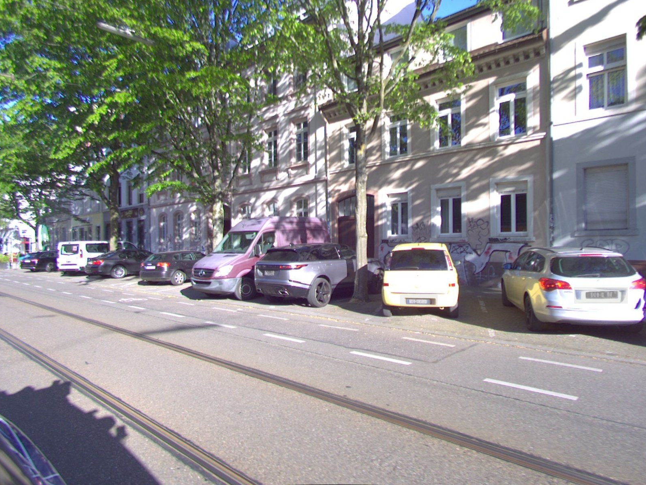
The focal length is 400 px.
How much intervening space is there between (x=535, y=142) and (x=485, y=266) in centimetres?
412

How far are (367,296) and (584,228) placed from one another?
6616 millimetres

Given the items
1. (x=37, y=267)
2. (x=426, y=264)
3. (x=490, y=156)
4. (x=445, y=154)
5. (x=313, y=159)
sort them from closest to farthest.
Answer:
1. (x=426, y=264)
2. (x=490, y=156)
3. (x=445, y=154)
4. (x=313, y=159)
5. (x=37, y=267)

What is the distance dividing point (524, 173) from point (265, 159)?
13189 mm

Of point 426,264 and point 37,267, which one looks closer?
point 426,264

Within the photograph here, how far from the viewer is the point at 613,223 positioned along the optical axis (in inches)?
435

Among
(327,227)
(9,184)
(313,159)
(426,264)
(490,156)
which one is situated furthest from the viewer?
(9,184)

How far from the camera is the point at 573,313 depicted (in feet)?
20.6

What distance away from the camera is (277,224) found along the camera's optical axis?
1339cm

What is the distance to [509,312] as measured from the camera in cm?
869

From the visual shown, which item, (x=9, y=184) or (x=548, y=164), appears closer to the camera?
(x=548, y=164)

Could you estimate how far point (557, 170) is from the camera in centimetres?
1185

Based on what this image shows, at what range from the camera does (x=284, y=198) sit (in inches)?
797

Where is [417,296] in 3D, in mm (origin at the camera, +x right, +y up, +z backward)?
(2028, -1137, -8598)

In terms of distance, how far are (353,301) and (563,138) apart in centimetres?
787

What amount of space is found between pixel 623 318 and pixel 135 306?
10.9 m

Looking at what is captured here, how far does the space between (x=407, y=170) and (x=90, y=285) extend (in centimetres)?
1505

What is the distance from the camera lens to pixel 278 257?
10.7 m

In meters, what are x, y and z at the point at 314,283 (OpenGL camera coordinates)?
(-0.22, -1.03, -10.40)

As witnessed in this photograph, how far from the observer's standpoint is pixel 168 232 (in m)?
28.6

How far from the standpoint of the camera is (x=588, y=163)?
445 inches

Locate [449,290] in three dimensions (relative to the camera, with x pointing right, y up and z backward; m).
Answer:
(2.64, -0.98, -8.27)
